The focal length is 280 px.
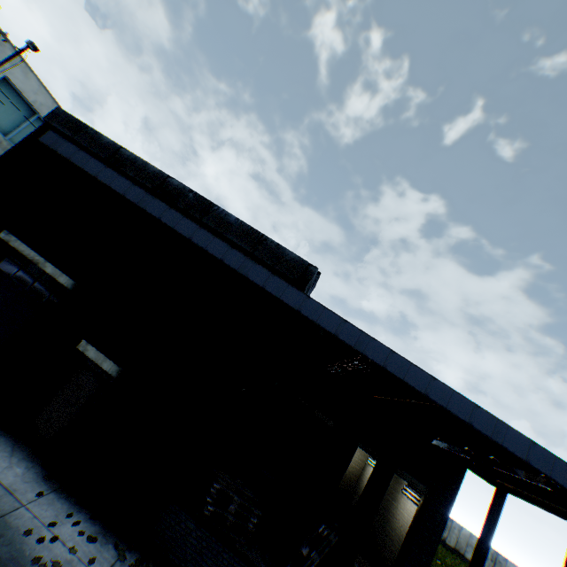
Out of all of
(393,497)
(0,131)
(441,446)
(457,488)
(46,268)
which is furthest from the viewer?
(0,131)

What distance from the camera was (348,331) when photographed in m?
5.75

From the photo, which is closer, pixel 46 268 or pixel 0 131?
pixel 46 268

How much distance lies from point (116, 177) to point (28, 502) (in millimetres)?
6698

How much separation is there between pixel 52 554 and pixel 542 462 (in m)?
8.45

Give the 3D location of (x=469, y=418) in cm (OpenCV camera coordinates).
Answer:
(346, 252, 529)

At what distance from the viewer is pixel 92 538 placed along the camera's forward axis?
17.2ft

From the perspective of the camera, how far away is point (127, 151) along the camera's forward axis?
868cm

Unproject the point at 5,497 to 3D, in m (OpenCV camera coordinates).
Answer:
(-4.79, 3.69, 4.89)

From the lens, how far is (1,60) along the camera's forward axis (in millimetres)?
14266

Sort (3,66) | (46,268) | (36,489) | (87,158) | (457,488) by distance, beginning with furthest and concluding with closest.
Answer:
1. (3,66)
2. (457,488)
3. (46,268)
4. (87,158)
5. (36,489)

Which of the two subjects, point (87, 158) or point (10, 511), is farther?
point (87, 158)

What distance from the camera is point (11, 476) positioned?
532cm

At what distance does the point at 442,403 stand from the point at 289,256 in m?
4.76

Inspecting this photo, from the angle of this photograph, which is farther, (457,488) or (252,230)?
(457,488)

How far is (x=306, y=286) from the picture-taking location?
7539 mm

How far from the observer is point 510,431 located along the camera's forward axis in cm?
523

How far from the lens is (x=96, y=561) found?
16.1 ft

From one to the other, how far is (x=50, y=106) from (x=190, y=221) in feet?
60.5

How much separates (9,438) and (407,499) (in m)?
13.0

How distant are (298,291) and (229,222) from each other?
328cm

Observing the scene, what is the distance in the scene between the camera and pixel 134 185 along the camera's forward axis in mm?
6719

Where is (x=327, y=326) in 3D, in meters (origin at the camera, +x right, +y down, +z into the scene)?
(0.89, 0.87, 5.77)
